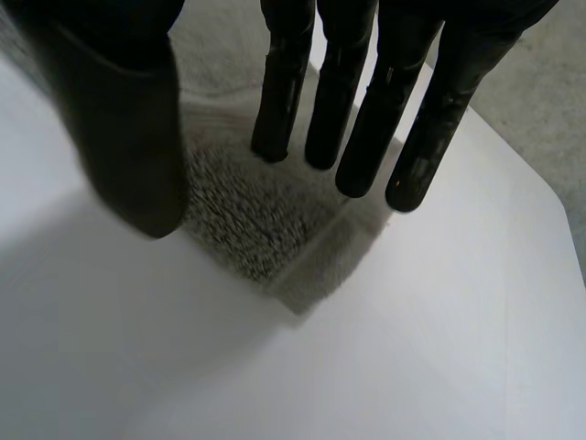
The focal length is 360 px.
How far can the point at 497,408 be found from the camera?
0.655ft

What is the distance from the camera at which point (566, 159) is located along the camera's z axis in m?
0.571

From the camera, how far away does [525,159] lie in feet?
1.961

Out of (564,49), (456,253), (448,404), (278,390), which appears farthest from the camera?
(564,49)

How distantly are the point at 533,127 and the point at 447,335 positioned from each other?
517 mm

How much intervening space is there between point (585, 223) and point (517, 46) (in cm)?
31.4

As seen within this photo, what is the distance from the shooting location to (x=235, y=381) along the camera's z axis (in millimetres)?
130

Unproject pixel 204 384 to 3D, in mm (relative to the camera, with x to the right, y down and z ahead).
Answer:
(-29, 58, 124)

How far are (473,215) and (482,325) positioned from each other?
123 millimetres

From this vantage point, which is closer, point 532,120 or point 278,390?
point 278,390

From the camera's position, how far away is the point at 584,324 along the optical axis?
0.339 metres

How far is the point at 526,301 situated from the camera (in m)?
0.292

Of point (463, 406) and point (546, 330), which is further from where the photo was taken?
point (546, 330)

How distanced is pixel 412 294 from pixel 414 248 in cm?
3.7

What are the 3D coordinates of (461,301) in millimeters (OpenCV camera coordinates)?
(112, 55, 235)

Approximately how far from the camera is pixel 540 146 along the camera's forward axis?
57.9 centimetres

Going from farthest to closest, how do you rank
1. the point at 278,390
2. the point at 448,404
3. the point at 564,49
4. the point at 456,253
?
1. the point at 564,49
2. the point at 456,253
3. the point at 448,404
4. the point at 278,390

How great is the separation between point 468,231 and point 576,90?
1.346 feet

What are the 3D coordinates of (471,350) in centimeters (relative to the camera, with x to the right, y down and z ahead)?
(10.8, 8.0, 21.4)

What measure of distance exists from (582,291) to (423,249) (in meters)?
0.284

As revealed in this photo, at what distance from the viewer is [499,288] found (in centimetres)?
27.4

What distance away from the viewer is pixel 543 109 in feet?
1.825
